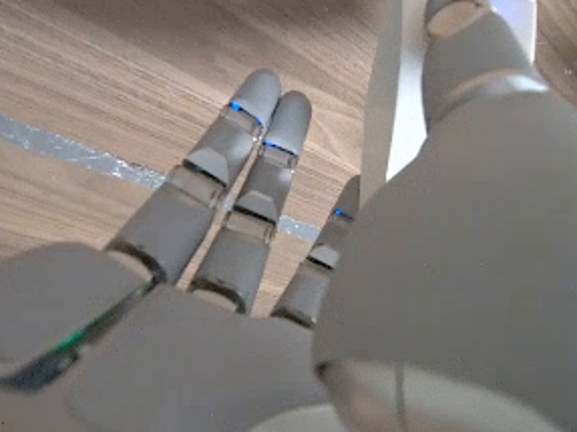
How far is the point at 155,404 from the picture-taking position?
6.3 centimetres

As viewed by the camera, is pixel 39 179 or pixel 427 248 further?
pixel 39 179

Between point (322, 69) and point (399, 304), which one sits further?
point (322, 69)

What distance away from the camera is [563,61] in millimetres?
264

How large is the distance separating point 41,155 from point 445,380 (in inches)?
10.89

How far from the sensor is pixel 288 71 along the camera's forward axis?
0.805 feet

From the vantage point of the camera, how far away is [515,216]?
0.057 metres

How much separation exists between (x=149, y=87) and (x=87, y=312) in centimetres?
19.1

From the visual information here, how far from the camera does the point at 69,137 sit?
26.3 cm

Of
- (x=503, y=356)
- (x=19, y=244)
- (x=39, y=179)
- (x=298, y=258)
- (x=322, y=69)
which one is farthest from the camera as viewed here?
(x=298, y=258)

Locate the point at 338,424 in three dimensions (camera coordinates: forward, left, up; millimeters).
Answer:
(61, -7, -27)

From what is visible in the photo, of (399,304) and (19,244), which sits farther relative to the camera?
(19,244)

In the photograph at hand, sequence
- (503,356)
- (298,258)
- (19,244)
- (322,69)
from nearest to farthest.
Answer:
(503,356), (322,69), (19,244), (298,258)

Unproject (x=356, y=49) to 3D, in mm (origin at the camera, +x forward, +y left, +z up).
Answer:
(239, -38, 83)

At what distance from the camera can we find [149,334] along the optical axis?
7.2 cm

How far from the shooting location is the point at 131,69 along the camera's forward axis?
0.763 ft

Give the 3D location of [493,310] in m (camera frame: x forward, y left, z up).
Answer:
(0.052, -0.025, -0.011)

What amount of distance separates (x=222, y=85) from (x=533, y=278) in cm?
21.8

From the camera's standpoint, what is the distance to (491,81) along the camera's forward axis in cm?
7.9

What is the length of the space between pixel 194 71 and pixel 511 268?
8.40 inches

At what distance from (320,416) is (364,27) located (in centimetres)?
20.6

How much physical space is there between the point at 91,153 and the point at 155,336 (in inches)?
9.05

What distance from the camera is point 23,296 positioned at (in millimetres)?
73
